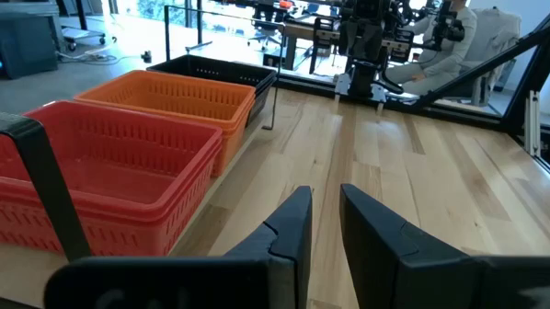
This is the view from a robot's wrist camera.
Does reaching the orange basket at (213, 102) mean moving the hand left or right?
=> Left
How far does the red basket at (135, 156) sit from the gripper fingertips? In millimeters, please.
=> 245 millimeters
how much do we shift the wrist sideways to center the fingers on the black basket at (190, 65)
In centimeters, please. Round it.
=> Left: 18 centimeters
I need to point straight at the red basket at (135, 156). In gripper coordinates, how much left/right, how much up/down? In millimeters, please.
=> Left: 168 millimeters, then down: 53 millimeters
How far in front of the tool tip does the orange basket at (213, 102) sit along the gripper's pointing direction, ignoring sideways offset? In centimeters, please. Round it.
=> 27 centimeters
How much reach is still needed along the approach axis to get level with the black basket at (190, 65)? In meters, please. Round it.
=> 0.40 meters
